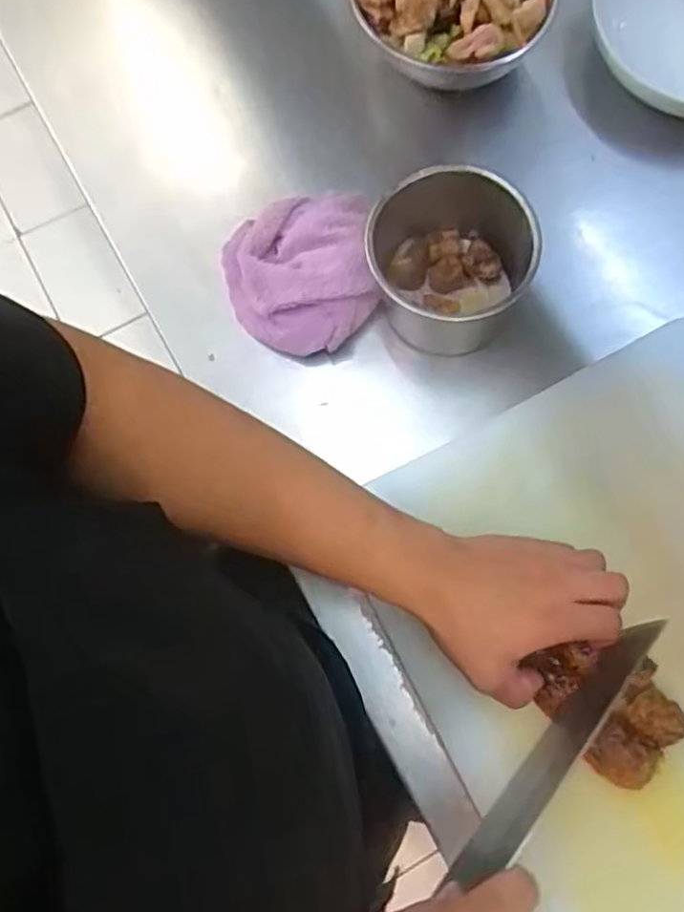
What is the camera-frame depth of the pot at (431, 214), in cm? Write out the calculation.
Edge pixels: (452, 165), (452, 356)
True size across the view ≈ 14.9 cm
Size in the image = 356 − 165 = 191 px
Focal length ≈ 690 px
Depth = focal length × true size / size in the image = 690 × 14.9 / 191 = 53.8 cm
